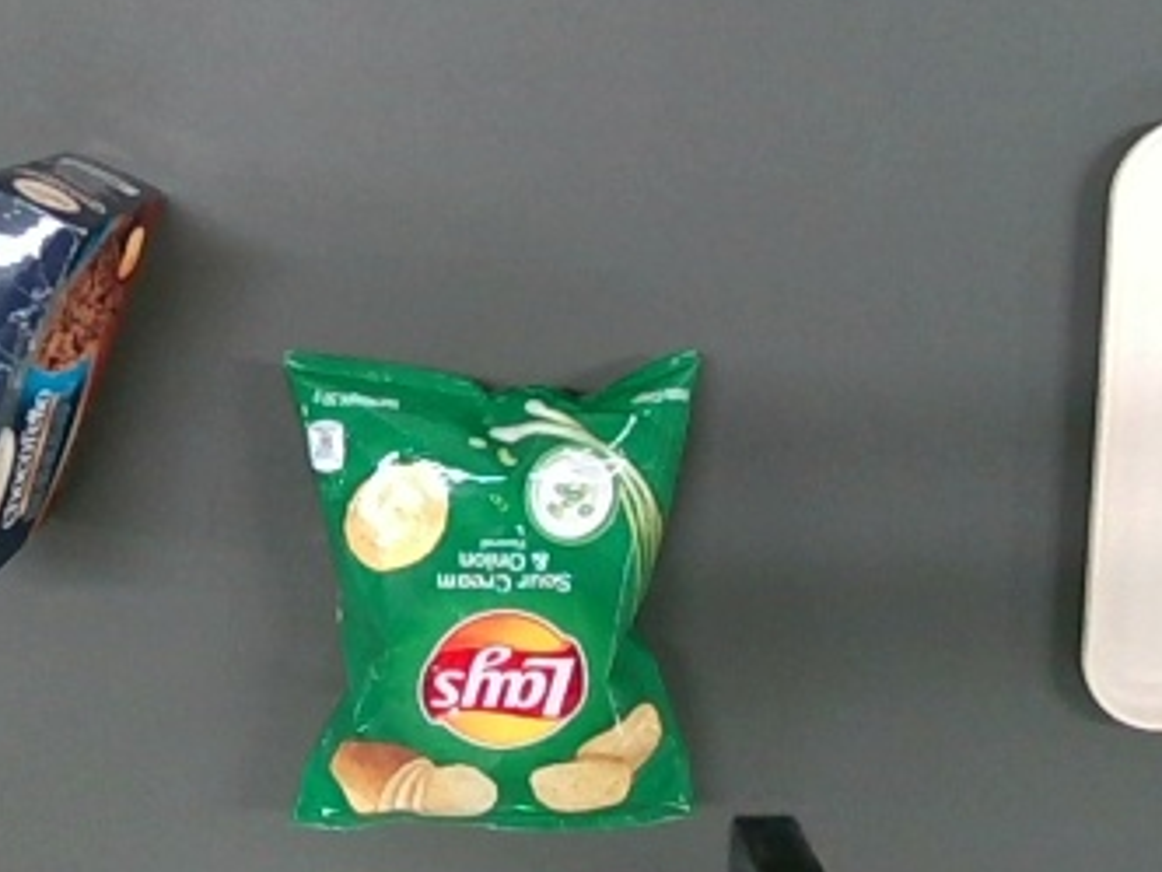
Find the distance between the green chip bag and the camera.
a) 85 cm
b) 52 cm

b

